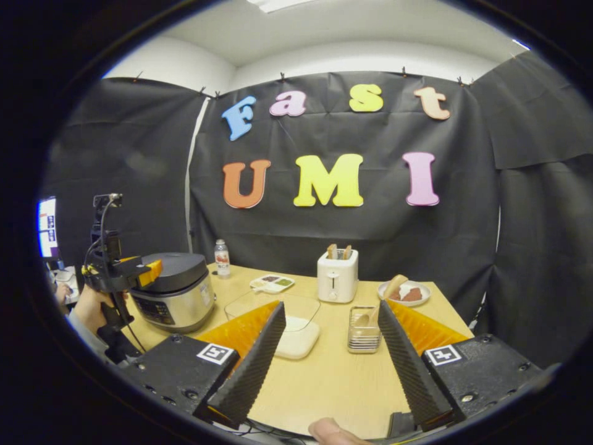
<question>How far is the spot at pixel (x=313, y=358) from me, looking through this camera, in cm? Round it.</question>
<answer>Its depth is about 33cm.</answer>
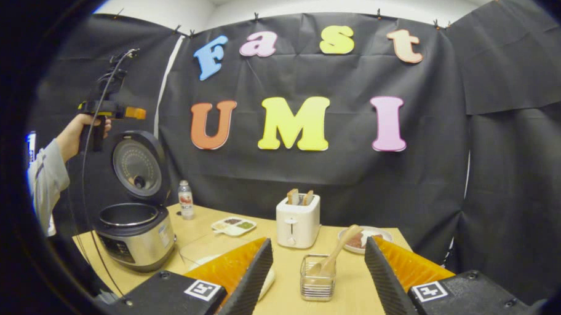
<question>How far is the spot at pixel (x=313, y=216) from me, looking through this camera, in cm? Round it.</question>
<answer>Its depth is about 62cm.</answer>
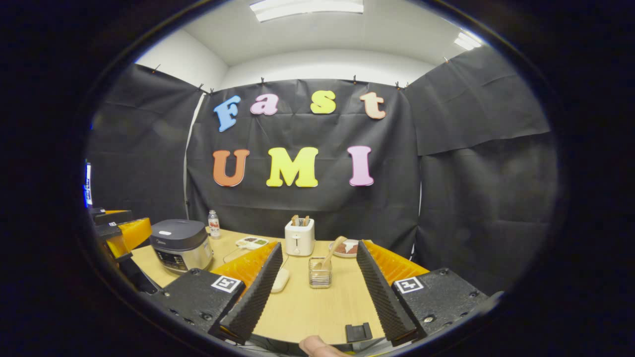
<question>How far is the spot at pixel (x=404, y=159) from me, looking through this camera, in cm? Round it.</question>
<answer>Its depth is about 104cm.</answer>
